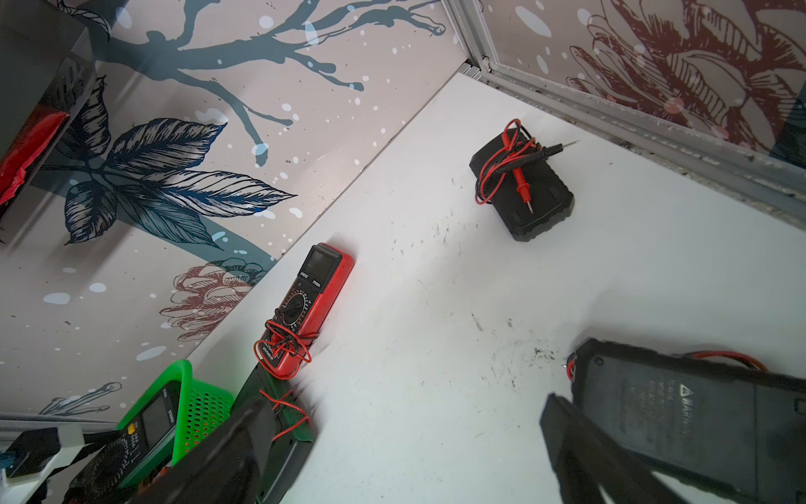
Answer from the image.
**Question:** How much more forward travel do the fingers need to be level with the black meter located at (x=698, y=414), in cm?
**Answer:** about 4.2 cm

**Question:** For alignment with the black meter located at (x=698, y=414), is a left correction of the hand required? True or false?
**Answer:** false

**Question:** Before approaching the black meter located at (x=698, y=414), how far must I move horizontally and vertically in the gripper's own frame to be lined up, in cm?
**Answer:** right by 16.5 cm, then down by 6.1 cm

